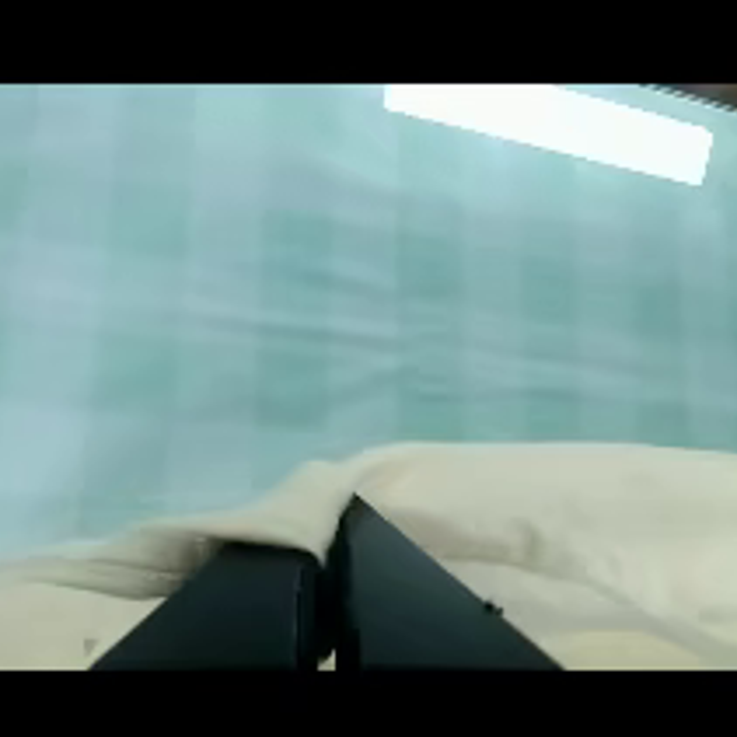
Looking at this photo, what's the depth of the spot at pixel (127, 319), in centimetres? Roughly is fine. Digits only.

39

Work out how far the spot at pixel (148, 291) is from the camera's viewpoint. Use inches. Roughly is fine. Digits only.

16

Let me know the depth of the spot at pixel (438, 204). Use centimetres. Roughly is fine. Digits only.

48

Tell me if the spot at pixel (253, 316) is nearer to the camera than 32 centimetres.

No

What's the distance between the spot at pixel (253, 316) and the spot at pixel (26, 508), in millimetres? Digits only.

140

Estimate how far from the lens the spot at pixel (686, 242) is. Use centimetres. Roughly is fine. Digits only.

54

